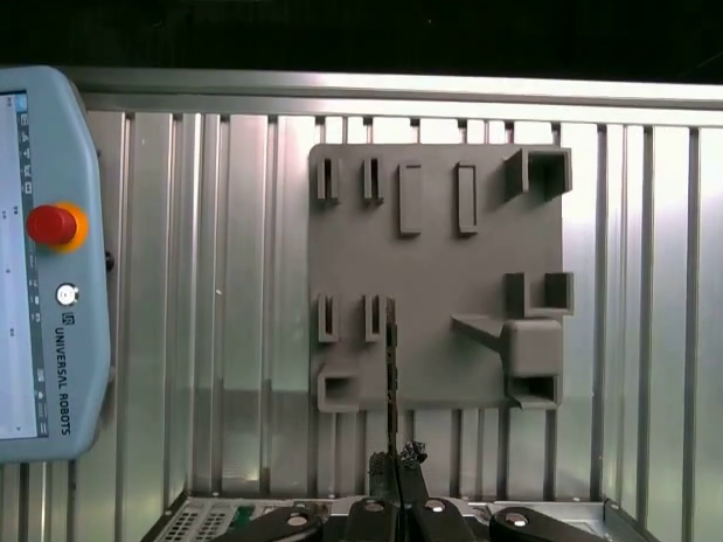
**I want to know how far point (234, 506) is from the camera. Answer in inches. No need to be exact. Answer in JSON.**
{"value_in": 14}

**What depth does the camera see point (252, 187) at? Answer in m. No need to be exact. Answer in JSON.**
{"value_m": 0.38}

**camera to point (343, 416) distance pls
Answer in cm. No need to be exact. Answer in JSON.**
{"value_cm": 38}

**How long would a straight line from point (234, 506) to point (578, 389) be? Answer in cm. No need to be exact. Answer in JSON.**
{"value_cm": 29}

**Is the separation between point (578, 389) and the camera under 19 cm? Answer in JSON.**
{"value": false}

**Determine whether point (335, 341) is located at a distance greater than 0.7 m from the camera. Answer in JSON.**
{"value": false}

